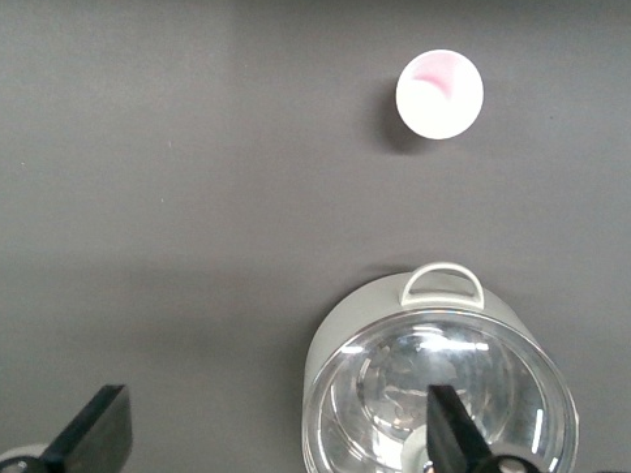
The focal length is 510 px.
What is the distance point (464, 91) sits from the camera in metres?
0.47

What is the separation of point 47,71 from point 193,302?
30.0 cm

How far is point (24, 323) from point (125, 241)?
6.51 inches

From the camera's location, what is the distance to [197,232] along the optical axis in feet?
1.83

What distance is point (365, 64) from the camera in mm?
519

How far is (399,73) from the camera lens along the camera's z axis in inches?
20.45

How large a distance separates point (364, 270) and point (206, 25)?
31.0 cm

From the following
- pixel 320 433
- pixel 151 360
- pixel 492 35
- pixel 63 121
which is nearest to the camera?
pixel 320 433

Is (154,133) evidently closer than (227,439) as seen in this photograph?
Yes

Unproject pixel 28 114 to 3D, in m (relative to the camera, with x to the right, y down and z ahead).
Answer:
(-0.318, -0.135, 0.542)

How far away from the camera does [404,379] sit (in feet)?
1.84

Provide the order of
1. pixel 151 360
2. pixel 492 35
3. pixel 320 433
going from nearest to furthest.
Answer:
pixel 320 433, pixel 492 35, pixel 151 360

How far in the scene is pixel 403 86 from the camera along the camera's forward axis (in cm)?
48.1

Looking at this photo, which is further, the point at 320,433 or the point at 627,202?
the point at 627,202

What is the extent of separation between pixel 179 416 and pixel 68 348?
0.15 meters

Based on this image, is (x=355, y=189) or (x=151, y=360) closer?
(x=355, y=189)

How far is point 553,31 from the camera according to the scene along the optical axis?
1.660 feet

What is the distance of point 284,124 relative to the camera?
0.53 meters

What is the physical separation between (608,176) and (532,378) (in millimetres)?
233

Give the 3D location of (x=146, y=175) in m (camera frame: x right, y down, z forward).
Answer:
(-0.186, -0.068, 0.549)

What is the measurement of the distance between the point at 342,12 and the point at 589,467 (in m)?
0.58

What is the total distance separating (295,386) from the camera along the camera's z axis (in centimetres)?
58.8

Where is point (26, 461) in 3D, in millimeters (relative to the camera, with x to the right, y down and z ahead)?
(-63, 49, 109)
